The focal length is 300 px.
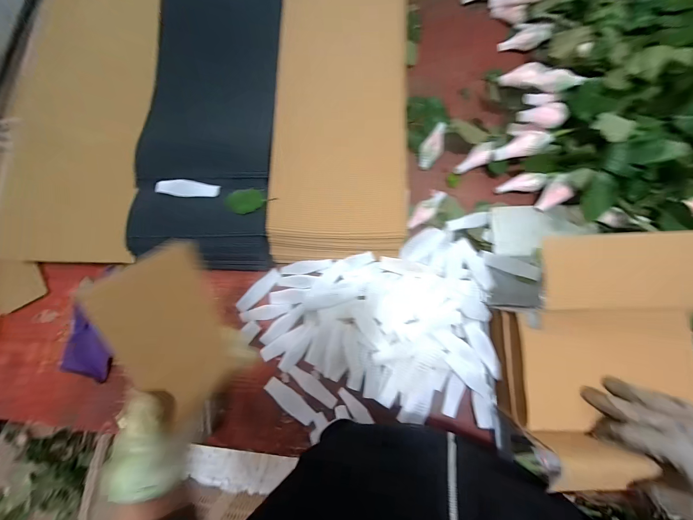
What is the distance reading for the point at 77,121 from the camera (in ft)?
2.012

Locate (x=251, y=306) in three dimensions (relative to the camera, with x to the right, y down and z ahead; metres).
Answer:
(-0.161, 0.080, 0.510)

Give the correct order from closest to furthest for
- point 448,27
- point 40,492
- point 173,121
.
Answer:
point 173,121 → point 448,27 → point 40,492

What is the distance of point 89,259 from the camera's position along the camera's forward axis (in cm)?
71.5

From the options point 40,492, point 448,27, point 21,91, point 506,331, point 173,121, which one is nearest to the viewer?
point 506,331

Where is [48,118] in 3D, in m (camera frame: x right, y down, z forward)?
(-0.566, -0.268, 0.570)

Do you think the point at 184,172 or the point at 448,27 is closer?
the point at 184,172

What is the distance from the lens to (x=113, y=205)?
29.31 inches

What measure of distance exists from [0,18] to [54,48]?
0.131 meters

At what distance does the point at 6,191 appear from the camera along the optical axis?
50.9 cm

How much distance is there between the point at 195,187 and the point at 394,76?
0.374 metres

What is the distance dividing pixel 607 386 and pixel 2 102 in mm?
993

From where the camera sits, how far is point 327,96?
0.504 m

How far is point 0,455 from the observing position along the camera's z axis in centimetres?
126.9

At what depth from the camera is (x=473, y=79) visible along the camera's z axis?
1.948ft

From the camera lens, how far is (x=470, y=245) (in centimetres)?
49.1

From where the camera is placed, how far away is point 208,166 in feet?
1.655

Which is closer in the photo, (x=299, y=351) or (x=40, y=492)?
(x=299, y=351)

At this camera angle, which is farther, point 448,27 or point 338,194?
point 448,27

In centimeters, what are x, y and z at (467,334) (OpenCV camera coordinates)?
(18.9, 11.6, 46.8)

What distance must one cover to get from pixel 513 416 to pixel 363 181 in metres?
0.415

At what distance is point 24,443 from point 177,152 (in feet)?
5.134

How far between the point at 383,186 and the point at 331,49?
247 mm
